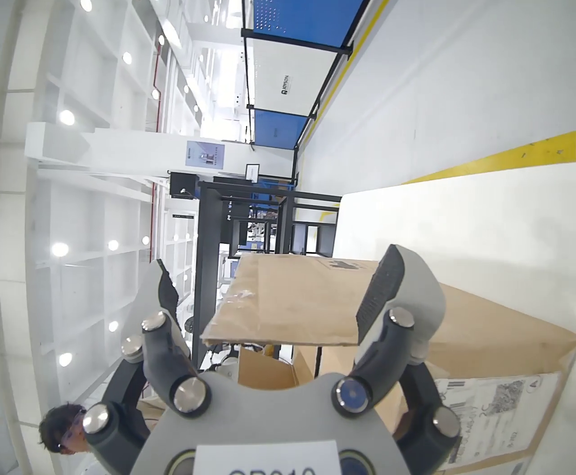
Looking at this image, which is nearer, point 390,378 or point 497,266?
point 390,378

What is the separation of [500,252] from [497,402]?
0.151 metres

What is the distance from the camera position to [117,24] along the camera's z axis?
3336mm

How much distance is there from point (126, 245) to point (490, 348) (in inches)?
211.29

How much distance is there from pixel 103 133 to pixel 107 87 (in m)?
1.097

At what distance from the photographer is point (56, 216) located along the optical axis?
3183mm

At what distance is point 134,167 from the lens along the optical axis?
125.56 inches

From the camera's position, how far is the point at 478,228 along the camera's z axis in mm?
236

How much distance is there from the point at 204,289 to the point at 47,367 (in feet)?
12.459

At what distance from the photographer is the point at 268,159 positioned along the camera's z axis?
10.328 feet

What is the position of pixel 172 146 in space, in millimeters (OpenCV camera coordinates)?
(-1578, -1265, 3145)

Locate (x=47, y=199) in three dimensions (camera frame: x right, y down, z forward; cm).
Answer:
(-340.3, -51.2, 301.2)

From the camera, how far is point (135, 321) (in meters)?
0.082

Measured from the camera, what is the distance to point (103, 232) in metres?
3.781

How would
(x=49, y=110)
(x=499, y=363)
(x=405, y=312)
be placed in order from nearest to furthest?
(x=405, y=312)
(x=499, y=363)
(x=49, y=110)

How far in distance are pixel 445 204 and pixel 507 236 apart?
3.78 inches

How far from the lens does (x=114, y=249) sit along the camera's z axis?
13.349 ft

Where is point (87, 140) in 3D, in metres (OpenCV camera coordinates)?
(-2.853, -1.380, 3.088)

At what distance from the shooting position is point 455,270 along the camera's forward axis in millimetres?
264

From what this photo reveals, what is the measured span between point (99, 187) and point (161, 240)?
5.222ft

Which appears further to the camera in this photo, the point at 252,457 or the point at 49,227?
the point at 49,227

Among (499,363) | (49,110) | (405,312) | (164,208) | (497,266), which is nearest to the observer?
(405,312)

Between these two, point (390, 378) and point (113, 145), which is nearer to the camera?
point (390, 378)
